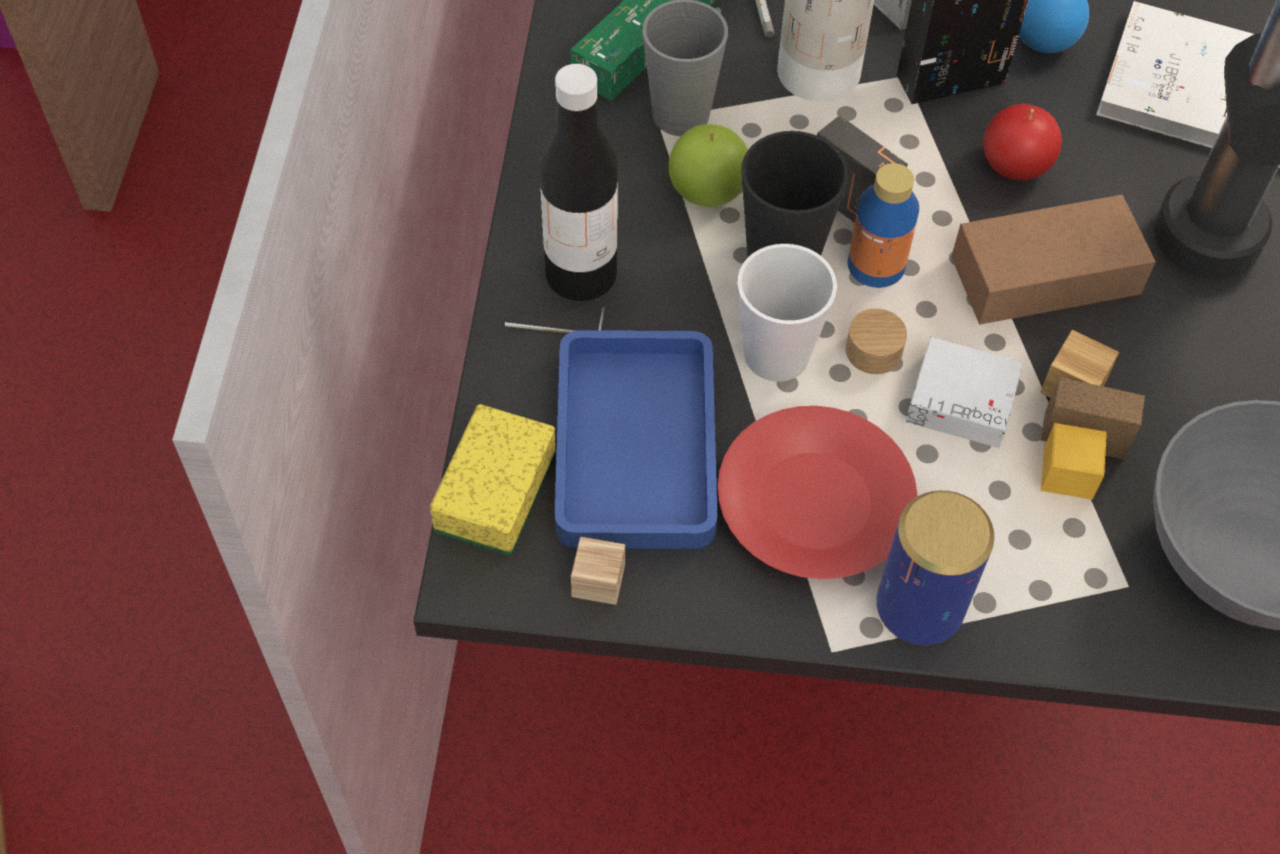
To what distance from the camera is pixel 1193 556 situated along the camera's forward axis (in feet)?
4.21

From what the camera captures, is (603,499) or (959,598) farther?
(603,499)

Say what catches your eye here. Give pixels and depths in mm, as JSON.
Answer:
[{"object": "cup", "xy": [791, 185], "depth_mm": 1402}, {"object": "can", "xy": [934, 566], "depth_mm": 1147}]

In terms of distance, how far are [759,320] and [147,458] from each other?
1.34 m

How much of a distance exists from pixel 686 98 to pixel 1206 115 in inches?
18.24

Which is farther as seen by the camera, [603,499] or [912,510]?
[603,499]

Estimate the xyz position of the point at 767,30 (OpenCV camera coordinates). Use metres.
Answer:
(0.117, -0.365, 1.563)

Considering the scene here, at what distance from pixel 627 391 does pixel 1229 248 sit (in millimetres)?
513

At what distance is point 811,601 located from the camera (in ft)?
4.16

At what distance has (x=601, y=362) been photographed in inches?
54.07

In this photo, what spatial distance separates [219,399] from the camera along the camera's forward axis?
106.4 centimetres

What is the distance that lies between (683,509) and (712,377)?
0.367ft

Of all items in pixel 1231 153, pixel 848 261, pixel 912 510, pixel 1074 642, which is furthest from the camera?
pixel 848 261

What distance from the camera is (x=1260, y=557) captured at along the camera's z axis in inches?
50.66

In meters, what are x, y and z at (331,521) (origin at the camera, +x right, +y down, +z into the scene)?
(-0.257, 0.079, 1.416)

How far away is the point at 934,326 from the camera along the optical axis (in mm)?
1400

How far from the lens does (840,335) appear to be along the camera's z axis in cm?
139.4

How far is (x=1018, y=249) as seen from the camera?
138.5 cm
